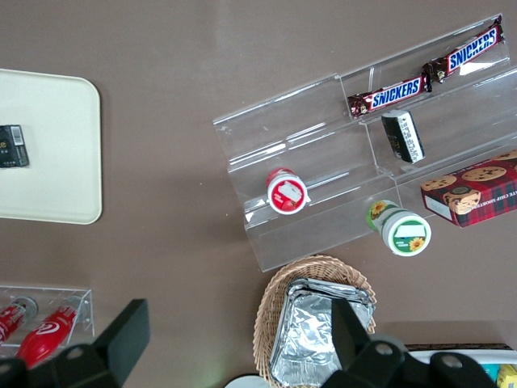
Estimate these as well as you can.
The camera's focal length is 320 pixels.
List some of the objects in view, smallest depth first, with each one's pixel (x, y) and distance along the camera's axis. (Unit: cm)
- white round container: [405, 233], 36.6 cm
- white round container: [287, 194], 40.7 cm
- small black box: [400, 128], 44.0 cm
- chocolate candy bar: [360, 104], 49.9 cm
- foil-wrapped package: [304, 353], 56.6 cm
- clear plastic organizer tray: [346, 163], 57.7 cm
- wicker basket: [317, 267], 61.1 cm

